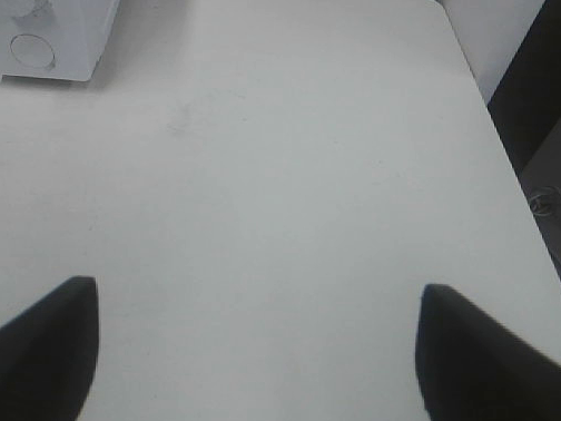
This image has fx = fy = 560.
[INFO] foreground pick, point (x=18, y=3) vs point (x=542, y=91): Point (x=18, y=3).
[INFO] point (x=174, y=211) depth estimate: 17 inches.
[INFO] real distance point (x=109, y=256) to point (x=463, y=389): 13 inches.
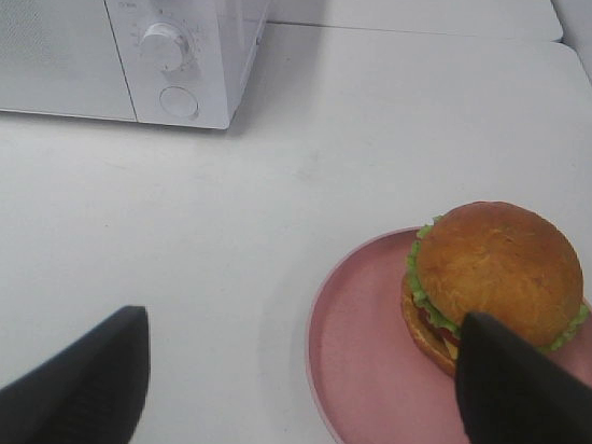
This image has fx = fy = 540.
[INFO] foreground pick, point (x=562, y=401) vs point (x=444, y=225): Point (x=562, y=401).
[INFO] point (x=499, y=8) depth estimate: 28 inches.
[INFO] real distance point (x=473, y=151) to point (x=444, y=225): 8 inches.
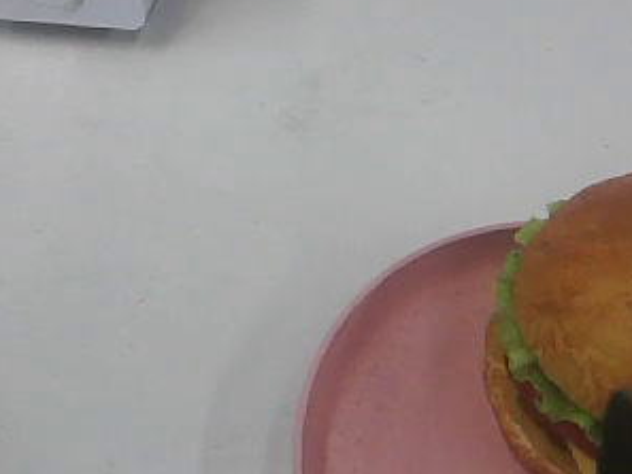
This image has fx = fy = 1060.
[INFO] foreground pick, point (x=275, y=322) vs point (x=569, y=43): Point (x=275, y=322).
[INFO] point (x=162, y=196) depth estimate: 19 inches.
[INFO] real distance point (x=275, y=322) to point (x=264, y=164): 4 inches.
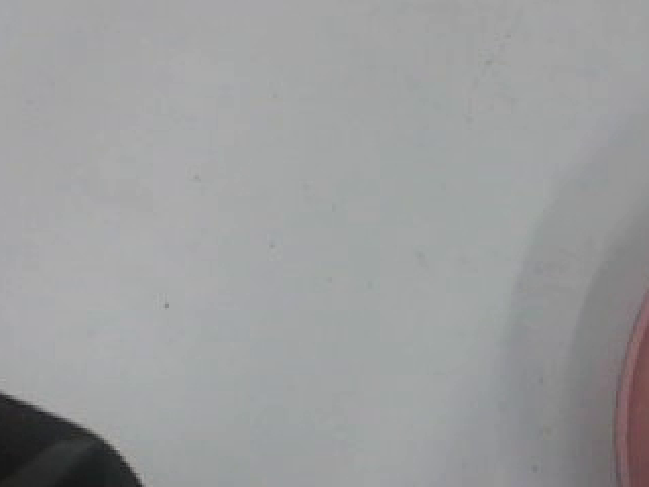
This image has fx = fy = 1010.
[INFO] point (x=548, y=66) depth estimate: 13 inches.
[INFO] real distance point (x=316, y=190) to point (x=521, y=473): 4 inches.
